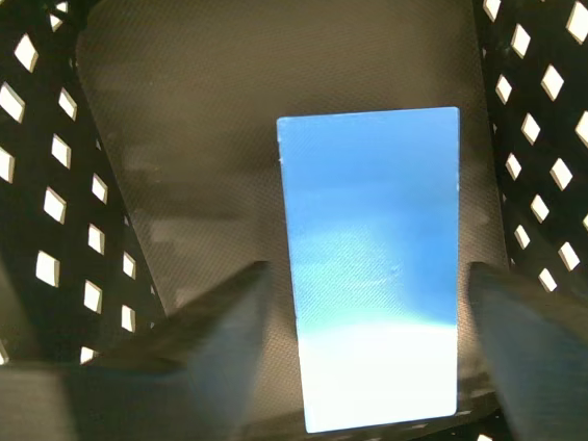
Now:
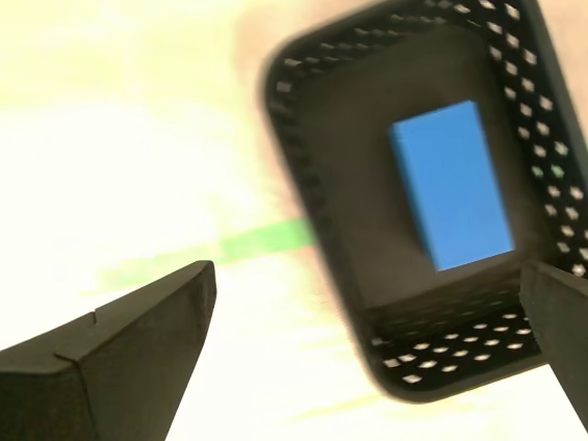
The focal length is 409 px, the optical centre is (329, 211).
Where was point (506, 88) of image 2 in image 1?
[501, 83]
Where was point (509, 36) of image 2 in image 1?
out of view
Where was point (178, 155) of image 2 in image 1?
out of view
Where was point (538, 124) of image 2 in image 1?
[558, 163]
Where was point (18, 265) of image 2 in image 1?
out of view
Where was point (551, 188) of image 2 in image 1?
[545, 276]
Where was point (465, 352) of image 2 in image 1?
out of view
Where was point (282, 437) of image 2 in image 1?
out of view
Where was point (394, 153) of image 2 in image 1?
[278, 169]
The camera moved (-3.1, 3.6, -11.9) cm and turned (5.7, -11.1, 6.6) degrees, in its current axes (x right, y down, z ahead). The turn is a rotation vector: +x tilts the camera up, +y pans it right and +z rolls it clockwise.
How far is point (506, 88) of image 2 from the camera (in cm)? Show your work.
Match in image 1: (501, 83)
Lens distortion: small
Without the rotation = (501, 83) rotated by (-5.7, 11.1, -6.6) degrees = (581, 91)
Parallax in x = 581 - 506 = 75 px
Pixels from centre = 581 - 329 = 252 px
Depth = (focal length · move right - pixels from centre · move ahead) / parallax = (409 · (-3.1) - 252 · (-11.9)) / 75 = (-1267.9 - (-2998.8)) / 75 = 1730.9 / 75 = 23.1 cm
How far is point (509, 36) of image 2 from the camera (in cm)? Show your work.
Match in image 1: out of view, so can't triangulate
Depth by eye ≈ 20.9 cm
